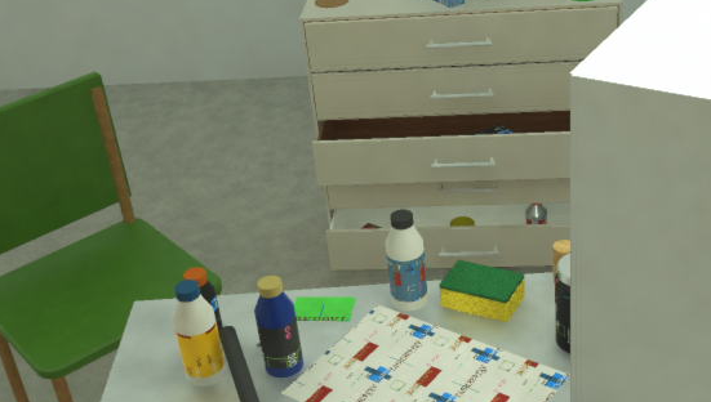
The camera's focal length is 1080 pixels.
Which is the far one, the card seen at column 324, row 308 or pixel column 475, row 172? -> pixel column 475, row 172
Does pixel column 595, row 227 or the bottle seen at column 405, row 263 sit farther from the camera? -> bottle seen at column 405, row 263
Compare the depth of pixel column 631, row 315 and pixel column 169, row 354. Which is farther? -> pixel column 169, row 354
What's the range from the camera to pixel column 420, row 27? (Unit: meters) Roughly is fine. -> 2.8
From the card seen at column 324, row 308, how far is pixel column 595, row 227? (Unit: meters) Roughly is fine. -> 0.6
